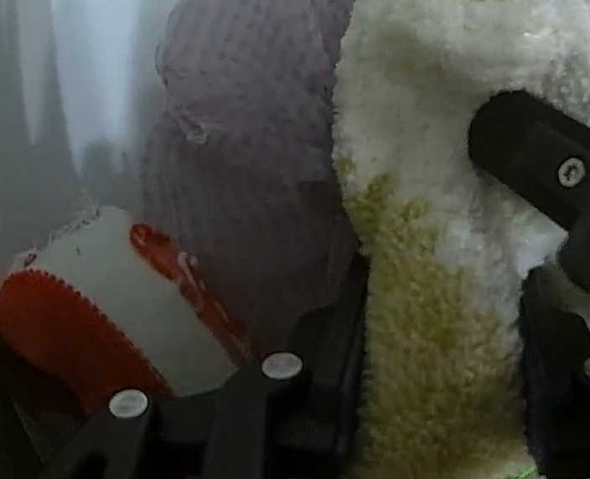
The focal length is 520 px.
Is distance camera to the fluffy yellow-and-white cloth at (442, 314) smaller than 15 cm?
Yes.
How much distance separates the camera from the spot at pixel (506, 250) in centimetres? Just the number.
9.1
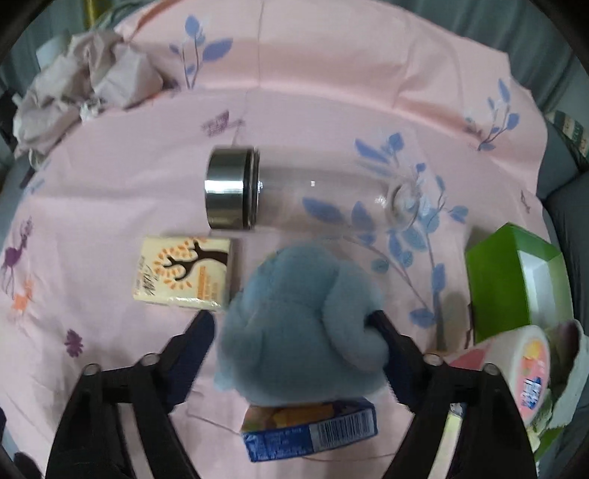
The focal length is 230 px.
Is distance camera to the plush at (297, 332) smaller than 4 cm?
No.
How much distance separates the camera from the spot at pixel (149, 178) in centimetres? Just the number.
20.3
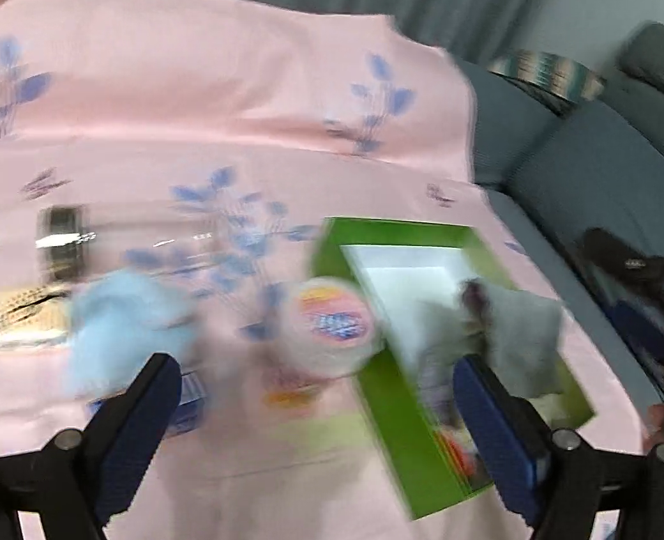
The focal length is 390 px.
Is distance camera to the spot at pixel (251, 41) smaller than 22 cm?
No.
How much distance separates the camera from the grey towel at (518, 335) in centimetres? Just the number.
29.7
